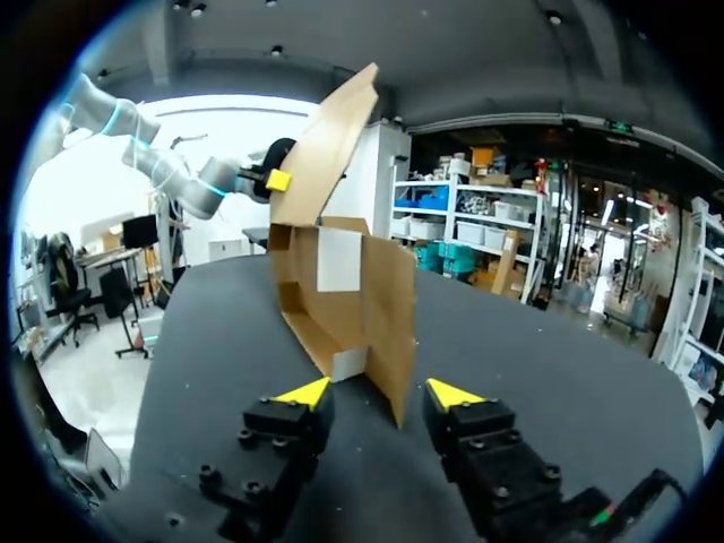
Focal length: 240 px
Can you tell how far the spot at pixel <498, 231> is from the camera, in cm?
235.3
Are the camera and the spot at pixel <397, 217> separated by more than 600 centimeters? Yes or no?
no
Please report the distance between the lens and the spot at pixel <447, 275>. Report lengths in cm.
268.3
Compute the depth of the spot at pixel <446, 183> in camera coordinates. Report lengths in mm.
2782
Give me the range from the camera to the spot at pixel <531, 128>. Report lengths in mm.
2318
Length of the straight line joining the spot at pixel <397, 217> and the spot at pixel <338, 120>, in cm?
373.0
